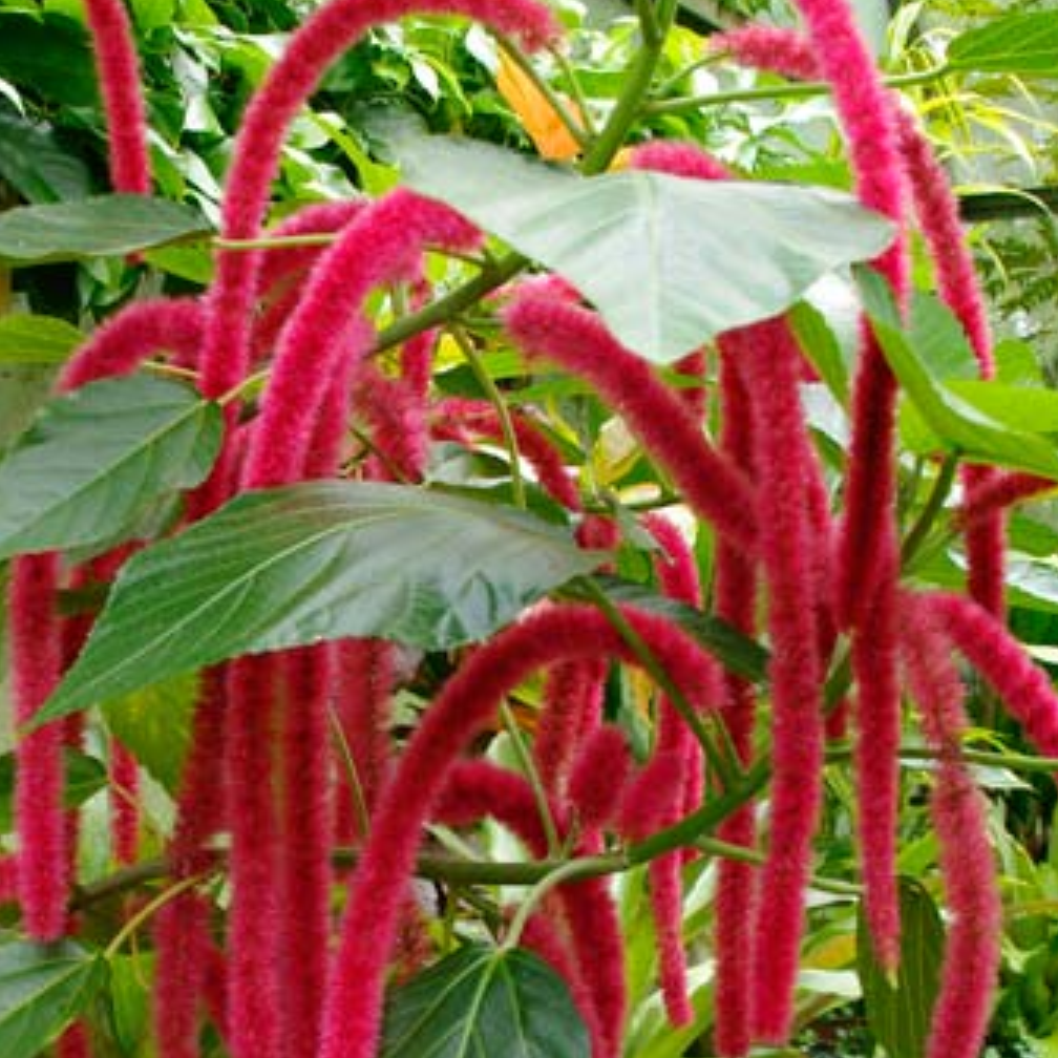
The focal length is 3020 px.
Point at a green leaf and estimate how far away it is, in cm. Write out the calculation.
Pixel: (319, 584)
Edge pixels: (92, 634), (565, 533)
Apparent span = sqrt((565 - 92)**2 + (634 - 533)**2) = 484 px
Actual span ~ 17.5 cm
Depth = focal length * actual span / apparent span = 3020 * 17.5 / 484 = 109.2 cm
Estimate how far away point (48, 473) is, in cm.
116.6
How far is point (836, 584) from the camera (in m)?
1.096
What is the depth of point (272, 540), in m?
1.099
